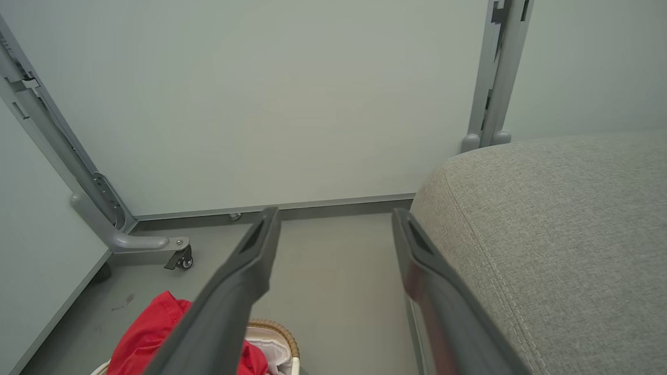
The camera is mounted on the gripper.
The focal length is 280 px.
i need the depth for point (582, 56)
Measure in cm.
56.8 cm.
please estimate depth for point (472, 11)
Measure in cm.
53.4 cm.
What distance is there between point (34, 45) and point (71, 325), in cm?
64.5 cm.
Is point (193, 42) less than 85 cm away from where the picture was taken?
Yes.
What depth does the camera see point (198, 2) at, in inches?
20.4 in.
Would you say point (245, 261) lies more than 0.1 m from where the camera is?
No.
